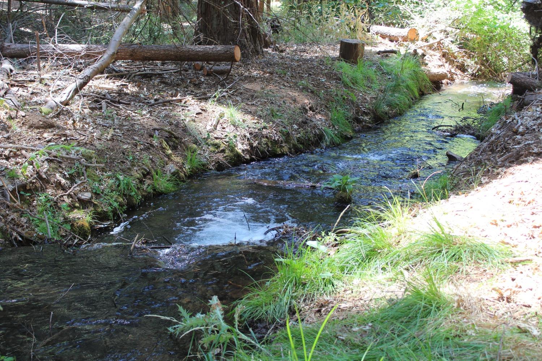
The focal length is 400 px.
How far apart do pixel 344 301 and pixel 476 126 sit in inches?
258

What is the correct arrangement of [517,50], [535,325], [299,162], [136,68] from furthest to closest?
[517,50] > [136,68] > [299,162] > [535,325]

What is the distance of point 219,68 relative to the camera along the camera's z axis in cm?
799

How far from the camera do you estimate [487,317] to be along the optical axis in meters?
2.30

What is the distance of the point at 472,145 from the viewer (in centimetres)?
734

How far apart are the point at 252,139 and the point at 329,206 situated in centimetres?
222

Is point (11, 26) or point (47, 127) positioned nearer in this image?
point (47, 127)

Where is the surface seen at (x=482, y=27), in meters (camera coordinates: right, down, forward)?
(6.51, -4.70, 12.38)

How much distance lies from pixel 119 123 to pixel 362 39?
9.17m

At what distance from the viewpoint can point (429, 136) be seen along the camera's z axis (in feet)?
25.5

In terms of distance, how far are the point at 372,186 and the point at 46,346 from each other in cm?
426

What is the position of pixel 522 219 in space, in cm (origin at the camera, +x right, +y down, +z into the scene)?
(199, 31, 319)

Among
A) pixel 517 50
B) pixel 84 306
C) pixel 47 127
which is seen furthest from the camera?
pixel 517 50

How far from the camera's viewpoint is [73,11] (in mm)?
9102

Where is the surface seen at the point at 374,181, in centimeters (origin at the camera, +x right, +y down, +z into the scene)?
(149, 1, 578)

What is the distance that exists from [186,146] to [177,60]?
2142 mm

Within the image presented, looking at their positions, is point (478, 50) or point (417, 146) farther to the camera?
point (478, 50)

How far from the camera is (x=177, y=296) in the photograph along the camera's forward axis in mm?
3191

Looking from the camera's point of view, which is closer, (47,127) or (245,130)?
(47,127)

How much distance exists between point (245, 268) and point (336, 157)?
3685 mm

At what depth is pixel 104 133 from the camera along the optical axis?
17.9 ft

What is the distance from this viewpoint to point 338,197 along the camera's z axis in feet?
16.7

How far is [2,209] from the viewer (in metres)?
3.96
